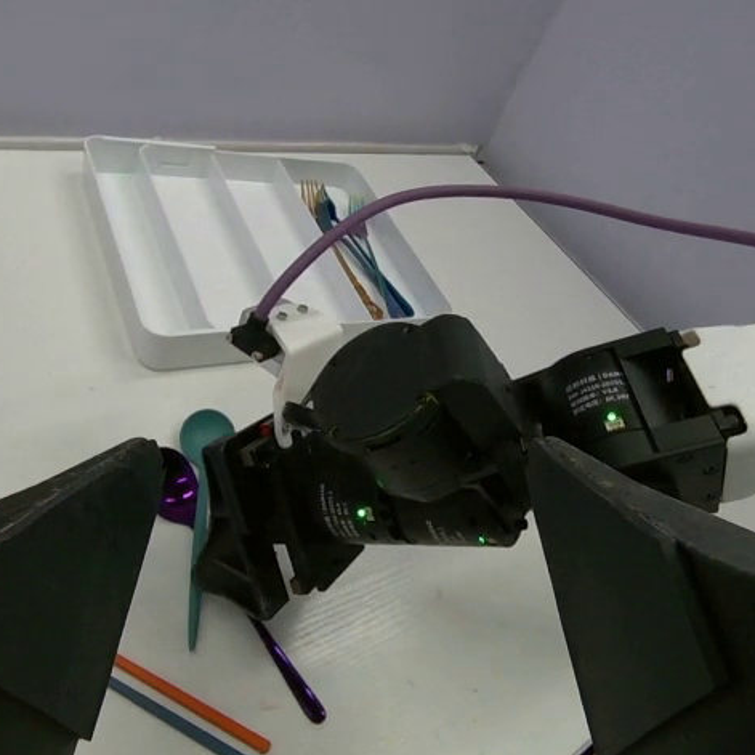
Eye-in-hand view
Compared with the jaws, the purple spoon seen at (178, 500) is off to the left.
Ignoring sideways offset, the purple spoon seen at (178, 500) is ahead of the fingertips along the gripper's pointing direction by 0.125 metres.
